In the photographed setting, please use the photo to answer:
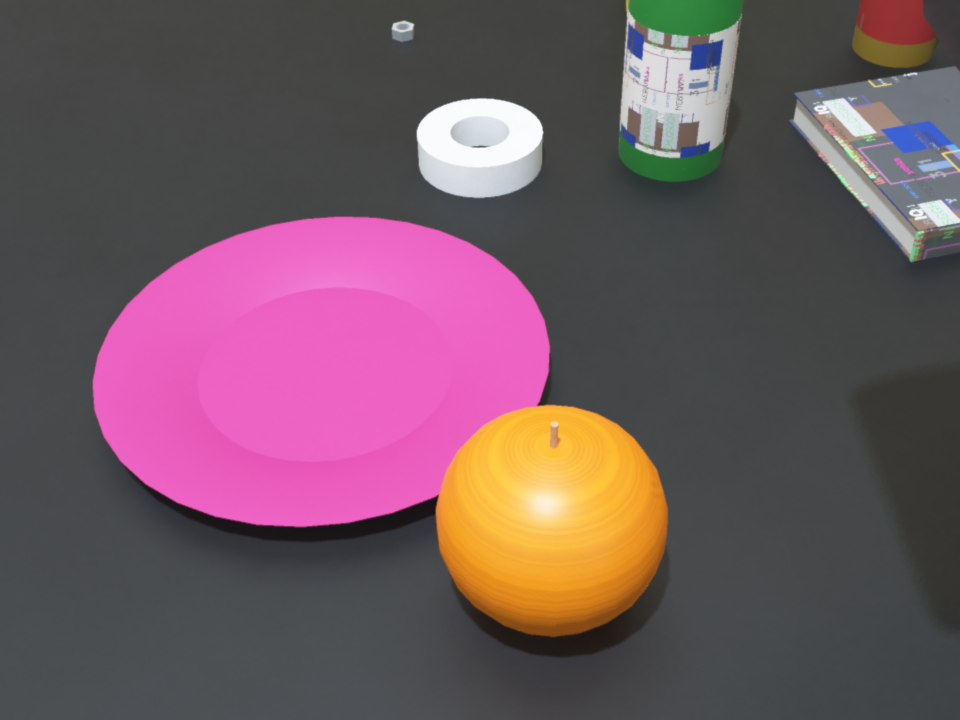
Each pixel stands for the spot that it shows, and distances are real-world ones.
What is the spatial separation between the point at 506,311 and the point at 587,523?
17.8cm

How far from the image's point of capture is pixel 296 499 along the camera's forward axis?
473 millimetres

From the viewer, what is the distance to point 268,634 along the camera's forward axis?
0.44 metres

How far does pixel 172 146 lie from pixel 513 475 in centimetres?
36.9

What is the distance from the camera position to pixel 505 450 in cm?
40.8

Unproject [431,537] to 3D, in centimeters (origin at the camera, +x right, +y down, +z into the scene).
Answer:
(-1.9, 6.9, 47.4)

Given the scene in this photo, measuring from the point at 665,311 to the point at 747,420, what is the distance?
76mm

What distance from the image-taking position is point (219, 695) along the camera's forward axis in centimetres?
42.4

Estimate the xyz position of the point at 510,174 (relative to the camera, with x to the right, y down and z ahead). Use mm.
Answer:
(16, -96, 635)

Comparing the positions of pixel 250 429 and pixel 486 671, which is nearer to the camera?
pixel 486 671

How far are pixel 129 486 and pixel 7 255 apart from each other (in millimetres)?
180

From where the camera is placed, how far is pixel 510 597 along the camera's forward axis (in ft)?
1.31

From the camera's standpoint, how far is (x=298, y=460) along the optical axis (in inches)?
19.65

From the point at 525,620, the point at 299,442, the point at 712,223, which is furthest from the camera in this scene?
the point at 712,223

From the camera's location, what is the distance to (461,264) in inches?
22.75

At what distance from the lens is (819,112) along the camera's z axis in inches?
26.01
